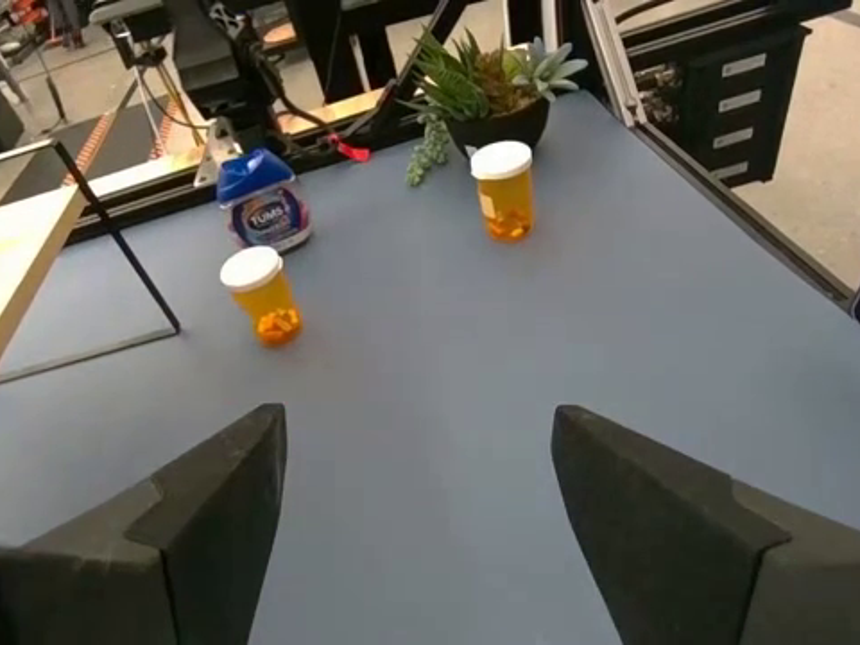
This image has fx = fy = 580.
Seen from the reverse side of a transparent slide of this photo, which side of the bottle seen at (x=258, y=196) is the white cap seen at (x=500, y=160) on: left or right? left
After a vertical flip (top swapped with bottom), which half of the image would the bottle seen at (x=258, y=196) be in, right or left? left
